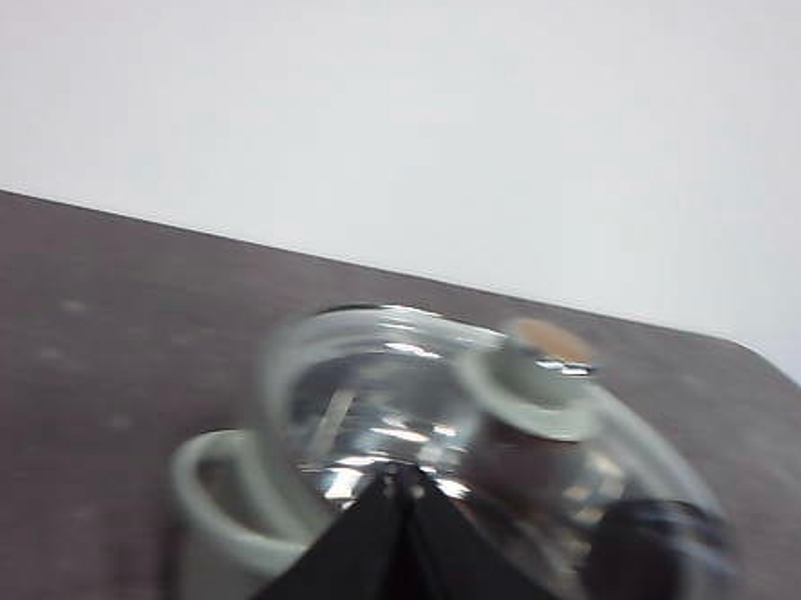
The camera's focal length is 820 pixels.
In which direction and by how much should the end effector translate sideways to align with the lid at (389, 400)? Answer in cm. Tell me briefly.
0.7 cm left or so.

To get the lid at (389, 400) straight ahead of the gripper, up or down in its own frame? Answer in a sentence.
Shift down.

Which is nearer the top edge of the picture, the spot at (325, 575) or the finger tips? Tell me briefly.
The finger tips are nearer the top of the picture than the spot at (325, 575).

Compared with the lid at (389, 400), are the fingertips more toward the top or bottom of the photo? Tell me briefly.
The fingertips are nearer the bottom of the photo than the lid at (389, 400).

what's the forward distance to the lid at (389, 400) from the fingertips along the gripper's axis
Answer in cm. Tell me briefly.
Approx. 30.3 cm.

